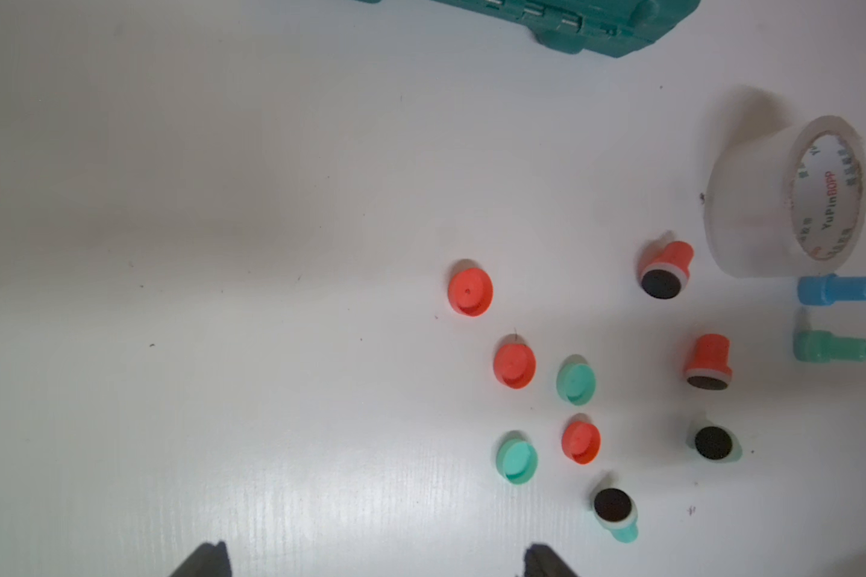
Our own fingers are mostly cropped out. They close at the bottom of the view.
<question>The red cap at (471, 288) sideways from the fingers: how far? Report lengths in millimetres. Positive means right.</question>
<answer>57</answer>
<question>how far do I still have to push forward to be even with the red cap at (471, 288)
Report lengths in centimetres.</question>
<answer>16.3</answer>
